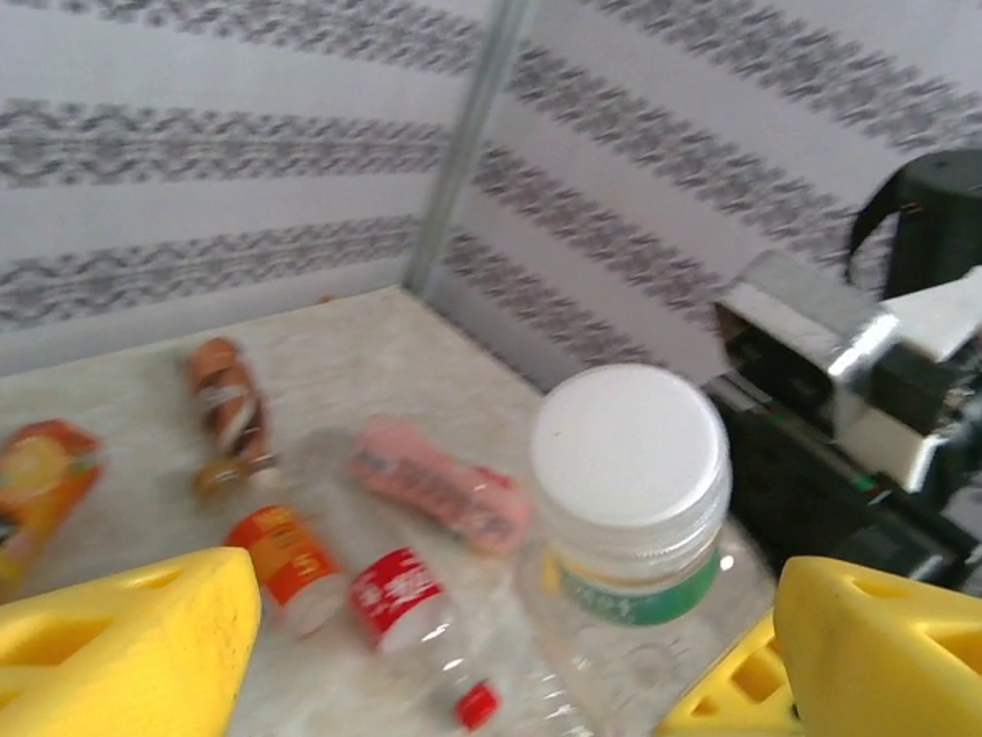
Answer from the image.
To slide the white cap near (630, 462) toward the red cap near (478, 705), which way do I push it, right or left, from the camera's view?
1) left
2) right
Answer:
1
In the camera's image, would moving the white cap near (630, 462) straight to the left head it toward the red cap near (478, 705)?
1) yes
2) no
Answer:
1
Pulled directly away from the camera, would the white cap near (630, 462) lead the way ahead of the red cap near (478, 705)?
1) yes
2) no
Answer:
2
